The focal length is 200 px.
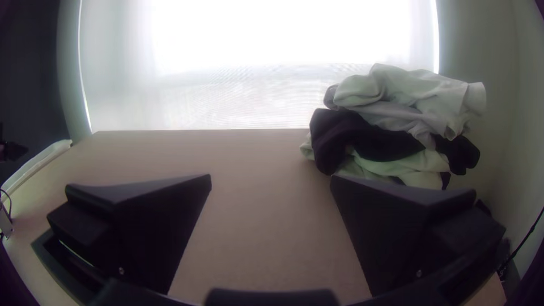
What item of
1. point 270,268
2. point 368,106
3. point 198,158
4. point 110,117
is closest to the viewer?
point 270,268

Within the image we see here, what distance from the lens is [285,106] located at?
0.69m

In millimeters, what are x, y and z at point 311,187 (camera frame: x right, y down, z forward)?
(64, 95, 308)

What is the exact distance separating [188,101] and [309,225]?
2.165 feet

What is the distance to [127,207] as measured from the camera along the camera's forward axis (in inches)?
1.70

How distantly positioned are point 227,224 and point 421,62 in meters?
0.81

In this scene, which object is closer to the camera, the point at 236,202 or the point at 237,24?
the point at 236,202

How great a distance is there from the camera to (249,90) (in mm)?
680

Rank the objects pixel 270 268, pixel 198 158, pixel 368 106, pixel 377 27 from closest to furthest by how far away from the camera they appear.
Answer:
pixel 270 268
pixel 368 106
pixel 198 158
pixel 377 27

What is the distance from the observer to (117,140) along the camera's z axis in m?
0.54

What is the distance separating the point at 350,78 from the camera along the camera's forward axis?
309mm

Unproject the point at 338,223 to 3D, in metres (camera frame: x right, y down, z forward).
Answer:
(0.087, 0.125, 0.228)

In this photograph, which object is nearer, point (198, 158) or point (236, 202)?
point (236, 202)

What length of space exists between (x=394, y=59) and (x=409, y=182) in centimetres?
54.4

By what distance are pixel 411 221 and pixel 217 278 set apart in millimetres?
202

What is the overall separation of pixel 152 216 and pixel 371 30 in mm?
735

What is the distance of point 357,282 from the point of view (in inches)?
5.53

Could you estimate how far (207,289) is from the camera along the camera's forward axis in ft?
0.47

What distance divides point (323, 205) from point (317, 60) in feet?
1.65

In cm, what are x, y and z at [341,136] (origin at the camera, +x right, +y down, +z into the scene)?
(10.2, 0.9, 27.4)

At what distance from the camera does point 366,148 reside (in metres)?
0.26

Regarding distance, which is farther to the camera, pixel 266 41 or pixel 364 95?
pixel 266 41

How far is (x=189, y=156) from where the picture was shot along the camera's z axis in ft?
1.42
